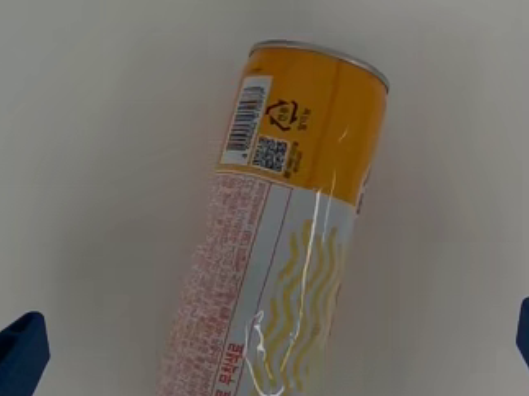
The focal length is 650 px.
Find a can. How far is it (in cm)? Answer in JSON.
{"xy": [279, 252], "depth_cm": 19.5}
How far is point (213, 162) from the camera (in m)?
0.252
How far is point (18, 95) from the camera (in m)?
0.257
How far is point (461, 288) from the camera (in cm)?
24.3
